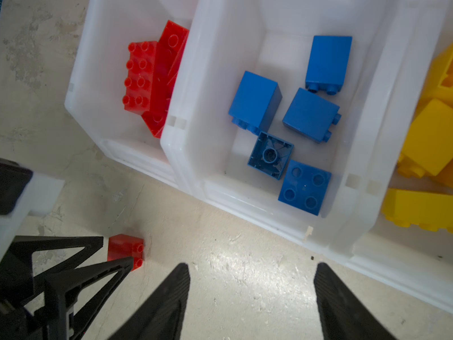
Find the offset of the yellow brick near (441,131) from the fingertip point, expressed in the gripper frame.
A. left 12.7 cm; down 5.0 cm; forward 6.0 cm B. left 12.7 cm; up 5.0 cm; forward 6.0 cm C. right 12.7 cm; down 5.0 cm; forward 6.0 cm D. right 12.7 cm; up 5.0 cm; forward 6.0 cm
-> D
